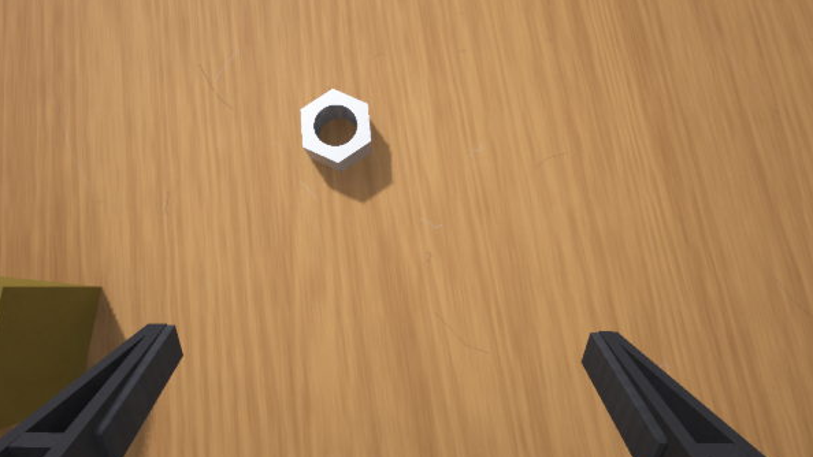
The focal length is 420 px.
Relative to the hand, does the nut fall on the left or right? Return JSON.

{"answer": "left"}

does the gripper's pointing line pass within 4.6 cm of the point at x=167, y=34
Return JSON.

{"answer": false}

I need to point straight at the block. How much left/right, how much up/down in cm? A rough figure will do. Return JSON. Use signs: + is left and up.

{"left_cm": 11, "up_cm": -2}

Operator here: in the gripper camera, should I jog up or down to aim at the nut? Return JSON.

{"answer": "up"}

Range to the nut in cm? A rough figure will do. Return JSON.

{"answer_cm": 17}

